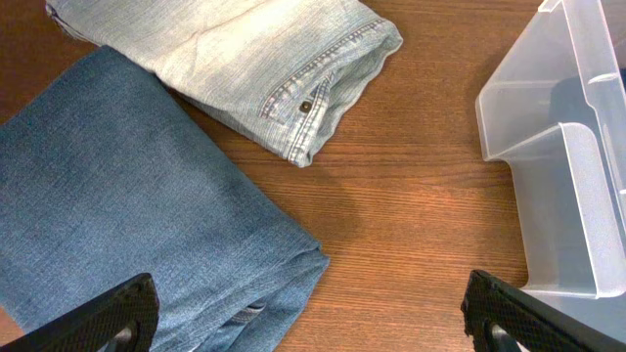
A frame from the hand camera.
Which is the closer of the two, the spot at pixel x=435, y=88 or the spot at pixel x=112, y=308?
spot at pixel x=112, y=308
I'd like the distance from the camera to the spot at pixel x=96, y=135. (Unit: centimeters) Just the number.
21.7
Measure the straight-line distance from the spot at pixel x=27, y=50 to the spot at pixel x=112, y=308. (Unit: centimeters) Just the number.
37.1
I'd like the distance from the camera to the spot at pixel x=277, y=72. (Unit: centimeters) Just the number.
23.8
